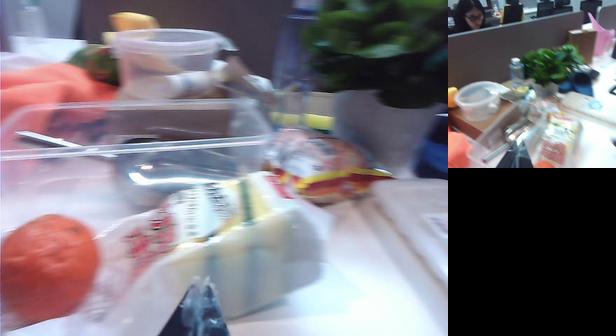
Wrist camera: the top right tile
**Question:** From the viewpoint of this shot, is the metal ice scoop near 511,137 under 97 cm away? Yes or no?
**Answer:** Yes.

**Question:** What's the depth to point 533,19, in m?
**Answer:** 0.880 m.

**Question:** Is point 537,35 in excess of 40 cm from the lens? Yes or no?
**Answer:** Yes.

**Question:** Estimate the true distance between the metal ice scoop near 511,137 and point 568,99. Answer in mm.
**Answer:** 329 mm.

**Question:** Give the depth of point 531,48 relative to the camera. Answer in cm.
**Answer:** 93.7 cm.

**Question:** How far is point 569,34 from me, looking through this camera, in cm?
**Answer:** 102.8 cm.

